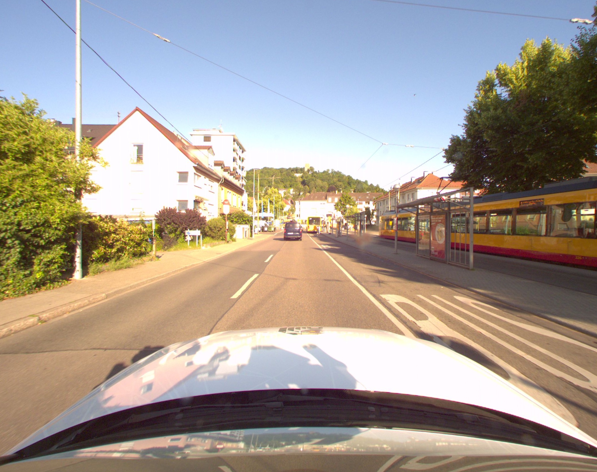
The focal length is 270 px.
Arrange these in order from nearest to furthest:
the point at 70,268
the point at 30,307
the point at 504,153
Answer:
the point at 30,307 < the point at 70,268 < the point at 504,153

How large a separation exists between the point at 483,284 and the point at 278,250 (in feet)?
40.7

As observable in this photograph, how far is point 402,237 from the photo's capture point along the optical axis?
26878 mm

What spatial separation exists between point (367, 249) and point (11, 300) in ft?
51.4

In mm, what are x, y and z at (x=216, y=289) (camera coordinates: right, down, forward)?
(-2032, 1311, 6760)

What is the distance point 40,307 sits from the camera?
509cm

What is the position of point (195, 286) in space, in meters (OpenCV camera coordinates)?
(-2.76, 1.31, 7.28)

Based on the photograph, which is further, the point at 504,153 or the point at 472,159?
the point at 472,159

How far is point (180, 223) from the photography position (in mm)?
18370

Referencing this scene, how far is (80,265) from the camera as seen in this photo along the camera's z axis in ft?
27.4

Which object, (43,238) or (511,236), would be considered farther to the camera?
(511,236)

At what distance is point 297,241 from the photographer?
27459mm

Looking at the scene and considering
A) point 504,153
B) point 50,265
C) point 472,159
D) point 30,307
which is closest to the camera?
point 30,307

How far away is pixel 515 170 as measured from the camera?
1921 centimetres

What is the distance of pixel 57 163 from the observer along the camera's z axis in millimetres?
6144

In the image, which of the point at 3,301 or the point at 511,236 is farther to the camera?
the point at 511,236

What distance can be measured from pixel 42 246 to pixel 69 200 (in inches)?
45.8

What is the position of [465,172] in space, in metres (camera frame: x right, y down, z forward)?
(13.70, -5.17, 22.20)

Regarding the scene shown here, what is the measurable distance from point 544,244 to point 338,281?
392 inches

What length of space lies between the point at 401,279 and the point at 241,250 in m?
12.6

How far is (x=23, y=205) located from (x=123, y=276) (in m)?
3.07

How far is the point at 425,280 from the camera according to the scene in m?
7.86

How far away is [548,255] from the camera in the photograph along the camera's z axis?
443 inches
